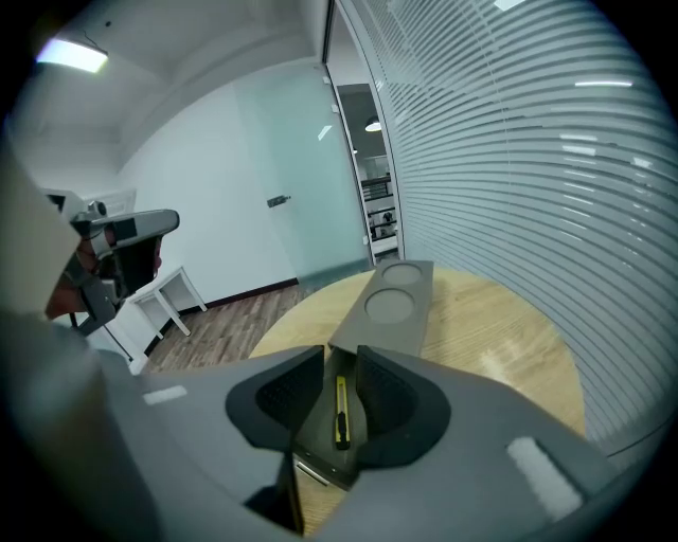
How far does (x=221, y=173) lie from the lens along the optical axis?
48.80 inches

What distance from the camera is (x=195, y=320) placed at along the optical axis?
1766mm

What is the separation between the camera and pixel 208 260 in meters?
1.65

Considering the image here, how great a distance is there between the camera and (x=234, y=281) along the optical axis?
182.6 centimetres

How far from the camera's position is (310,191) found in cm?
144.9

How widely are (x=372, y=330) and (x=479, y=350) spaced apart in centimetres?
17.7

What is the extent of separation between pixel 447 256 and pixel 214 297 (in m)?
2.63

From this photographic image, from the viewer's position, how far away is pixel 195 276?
1722mm

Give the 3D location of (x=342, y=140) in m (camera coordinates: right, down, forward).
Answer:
(0.021, -1.217, 1.274)

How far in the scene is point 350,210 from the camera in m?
1.60

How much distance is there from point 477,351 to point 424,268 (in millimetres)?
178

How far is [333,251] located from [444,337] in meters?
1.61

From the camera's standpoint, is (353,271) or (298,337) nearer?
(298,337)

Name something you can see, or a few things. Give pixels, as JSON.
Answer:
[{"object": "utility knife", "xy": [341, 412]}]

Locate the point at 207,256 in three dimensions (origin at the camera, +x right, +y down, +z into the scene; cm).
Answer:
(-163.1, -14.7, 162.2)

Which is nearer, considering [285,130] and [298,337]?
[298,337]

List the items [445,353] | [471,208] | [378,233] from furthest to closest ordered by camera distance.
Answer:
[378,233], [471,208], [445,353]

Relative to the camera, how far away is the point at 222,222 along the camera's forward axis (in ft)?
4.83
